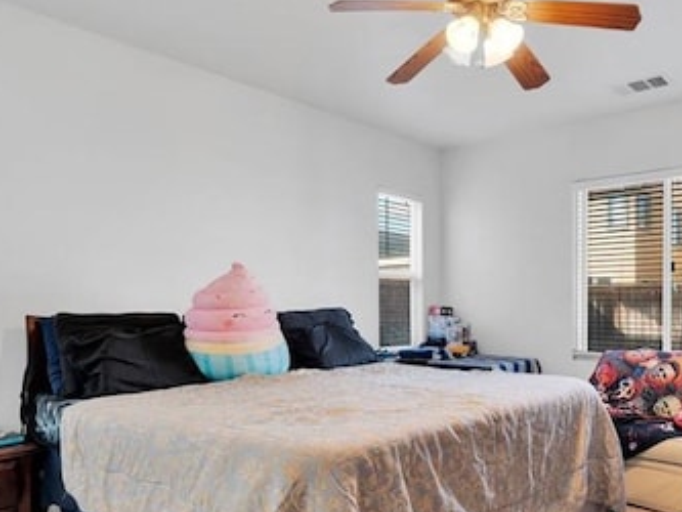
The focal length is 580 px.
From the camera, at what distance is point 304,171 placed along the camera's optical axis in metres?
4.54

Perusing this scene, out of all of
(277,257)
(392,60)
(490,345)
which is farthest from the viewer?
(490,345)

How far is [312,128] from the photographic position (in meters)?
4.61

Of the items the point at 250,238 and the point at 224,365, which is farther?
the point at 250,238

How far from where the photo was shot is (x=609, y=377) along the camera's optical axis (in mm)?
3860

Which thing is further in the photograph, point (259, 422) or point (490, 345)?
point (490, 345)

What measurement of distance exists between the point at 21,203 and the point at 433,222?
3321 millimetres

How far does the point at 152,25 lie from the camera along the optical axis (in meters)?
3.45

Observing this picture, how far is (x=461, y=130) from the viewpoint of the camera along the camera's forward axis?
499 centimetres

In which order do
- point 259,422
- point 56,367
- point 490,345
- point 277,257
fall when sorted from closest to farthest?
point 259,422, point 56,367, point 277,257, point 490,345

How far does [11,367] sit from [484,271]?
3586mm

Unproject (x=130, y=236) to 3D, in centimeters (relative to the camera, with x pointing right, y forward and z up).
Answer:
(-118, 368, 10)

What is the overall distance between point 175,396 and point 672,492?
2729mm

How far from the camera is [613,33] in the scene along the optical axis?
3.06 m

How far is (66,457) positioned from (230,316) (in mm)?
1009

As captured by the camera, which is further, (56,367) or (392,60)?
(392,60)

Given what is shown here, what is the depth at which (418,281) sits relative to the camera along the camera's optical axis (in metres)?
5.42

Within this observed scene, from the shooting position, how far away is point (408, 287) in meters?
5.43

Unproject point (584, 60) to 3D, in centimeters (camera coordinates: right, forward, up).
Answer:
(149, 344, 119)

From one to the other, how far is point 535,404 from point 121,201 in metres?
2.63

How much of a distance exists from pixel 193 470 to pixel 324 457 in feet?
1.70

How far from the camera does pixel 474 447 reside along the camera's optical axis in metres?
1.92

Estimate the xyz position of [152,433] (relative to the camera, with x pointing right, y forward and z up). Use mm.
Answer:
(-610, 2044, -598)
